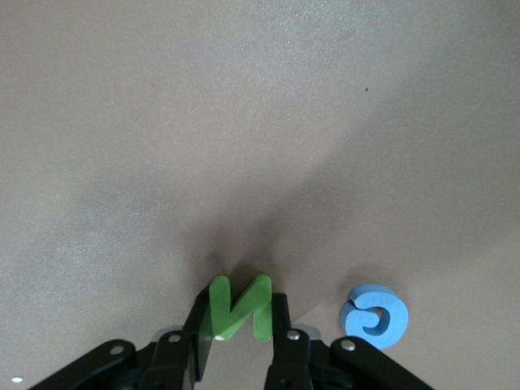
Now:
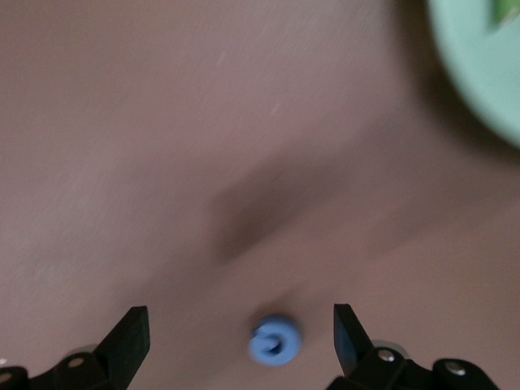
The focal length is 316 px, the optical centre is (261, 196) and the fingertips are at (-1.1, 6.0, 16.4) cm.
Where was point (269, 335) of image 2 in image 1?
[370, 307]
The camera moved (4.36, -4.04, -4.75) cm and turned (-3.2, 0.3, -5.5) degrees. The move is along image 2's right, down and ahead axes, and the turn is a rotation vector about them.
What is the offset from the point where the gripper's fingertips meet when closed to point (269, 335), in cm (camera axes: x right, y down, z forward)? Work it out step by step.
Match in image 1: (370, 307)
Lens distortion: small
Without the rotation = (370, 307) rotated by (3.2, -0.3, 5.5) degrees = (356, 297)
Disparity in x = 356 − 269 = 87 px
Pixels from centre = 356 − 261 = 95 px
Depth = (focal length × move right − pixels from centre × move ahead) / disparity = (316 × 4.36 − 95 × (-4.75)) / 87 = (1377.76 − (-451.25)) / 87 = 1829.01 / 87 = 21.0 cm
Right of the camera = (x − centre x) × depth / focal length = (269 − 261) × 21.0 / 316 = 0.5 cm
Down from the camera = (y − centre y) × depth / focal length = (335 − 196) × 21.0 / 316 = 9.2 cm
From the fingertips = (right, down, depth) − fingertips = (0.5, 9.2, 21.0) − (-1.1, 6.0, 16.4) = (1.6, 3.2, 4.6) cm
If I closed now, would that point be between the fingertips? no
